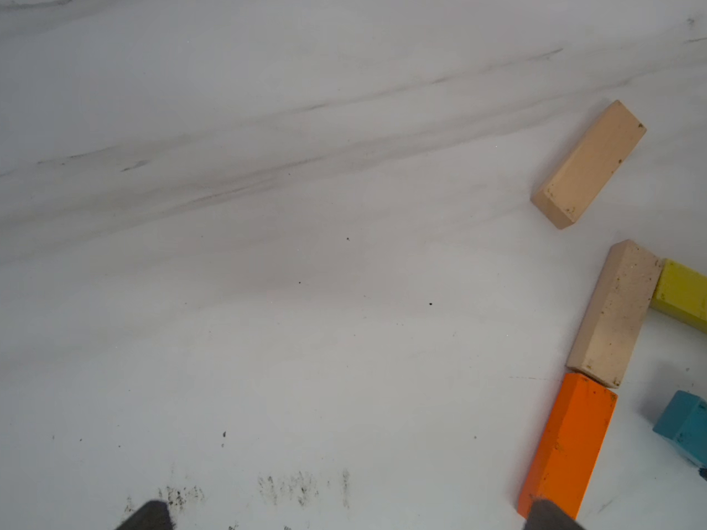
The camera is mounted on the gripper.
approx. length of the beige block near (x=615, y=315)	8.8cm
the orange block near (x=574, y=433) camera range	22.3cm
